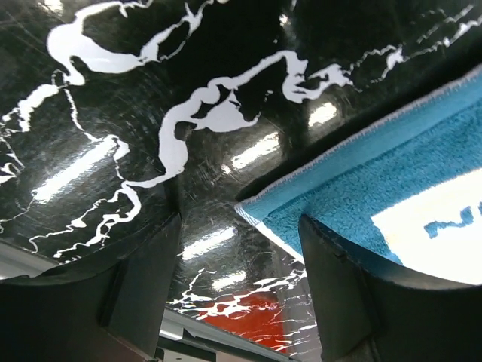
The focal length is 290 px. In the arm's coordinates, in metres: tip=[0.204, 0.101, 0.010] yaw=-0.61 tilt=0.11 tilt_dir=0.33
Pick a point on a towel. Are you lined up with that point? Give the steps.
Towel: pixel (397, 188)
Where the gripper would land: (237, 216)
Offset right in the picture ≈ 0.074 m
Offset up in the picture ≈ 0.022 m
Picture right, in the arm's axes = (cos(yaw), sin(yaw)) = (cos(-0.61), sin(-0.61)) = (0.820, -0.573)
Picture up, in the arm's axes = (-sin(yaw), cos(yaw)) = (0.573, 0.820)
Move = offset right × picture right + offset up × picture up = 0.074 × (0.820, -0.573) + 0.022 × (0.573, 0.820) = (0.073, -0.024) m
Target = tip + move = (0.204, 0.101) + (0.073, -0.024) = (0.277, 0.077) m
Length of the move = √(0.073² + (-0.024)²) = 0.077 m
Lined up (within 0.02 m)? 0.077 ≥ 0.02, so no
